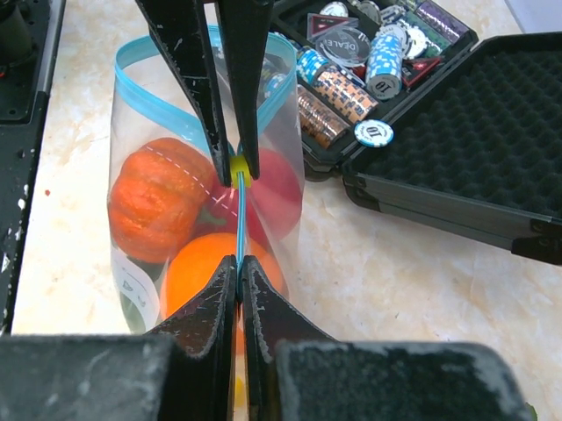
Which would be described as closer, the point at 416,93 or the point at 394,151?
the point at 394,151

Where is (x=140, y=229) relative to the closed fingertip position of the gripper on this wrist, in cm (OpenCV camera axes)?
(-5.8, -1.2, 4.6)

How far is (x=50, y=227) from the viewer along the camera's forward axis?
35.5 cm

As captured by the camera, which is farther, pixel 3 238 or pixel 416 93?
pixel 416 93

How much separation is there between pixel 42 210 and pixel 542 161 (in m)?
0.465

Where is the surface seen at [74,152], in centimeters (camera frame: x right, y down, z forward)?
(-22.5, -6.4, 39.5)

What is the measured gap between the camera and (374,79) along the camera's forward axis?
0.437m

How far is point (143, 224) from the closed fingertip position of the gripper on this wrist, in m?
0.072

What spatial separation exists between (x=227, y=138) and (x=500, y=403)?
132 millimetres

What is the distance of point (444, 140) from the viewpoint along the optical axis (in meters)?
0.412

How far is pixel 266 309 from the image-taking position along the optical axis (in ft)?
0.307

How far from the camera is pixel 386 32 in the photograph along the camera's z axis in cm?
47.1

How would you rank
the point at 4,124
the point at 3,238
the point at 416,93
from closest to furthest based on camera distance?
the point at 3,238 < the point at 4,124 < the point at 416,93

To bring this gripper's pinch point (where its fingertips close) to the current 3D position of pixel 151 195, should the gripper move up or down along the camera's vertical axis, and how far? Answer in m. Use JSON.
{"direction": "up", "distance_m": 0.029}

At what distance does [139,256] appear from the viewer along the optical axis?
20.4cm

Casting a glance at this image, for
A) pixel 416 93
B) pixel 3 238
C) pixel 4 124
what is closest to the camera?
pixel 3 238

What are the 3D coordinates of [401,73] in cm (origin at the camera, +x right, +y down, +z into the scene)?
(14.4, -16.5, 46.8)

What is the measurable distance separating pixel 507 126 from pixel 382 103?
0.418 feet

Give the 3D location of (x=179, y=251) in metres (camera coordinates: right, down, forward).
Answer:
(-0.053, 0.021, 0.195)

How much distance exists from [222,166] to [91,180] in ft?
0.957

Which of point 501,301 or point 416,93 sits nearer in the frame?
point 501,301

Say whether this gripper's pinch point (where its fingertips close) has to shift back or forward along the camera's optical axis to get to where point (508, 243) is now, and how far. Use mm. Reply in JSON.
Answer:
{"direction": "forward", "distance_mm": 143}

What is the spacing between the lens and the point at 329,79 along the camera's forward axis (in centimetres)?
42.5

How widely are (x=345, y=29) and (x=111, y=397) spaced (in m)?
0.509

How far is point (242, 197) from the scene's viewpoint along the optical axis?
153 millimetres

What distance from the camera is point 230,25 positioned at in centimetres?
11.5

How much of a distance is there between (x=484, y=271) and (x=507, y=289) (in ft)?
0.098
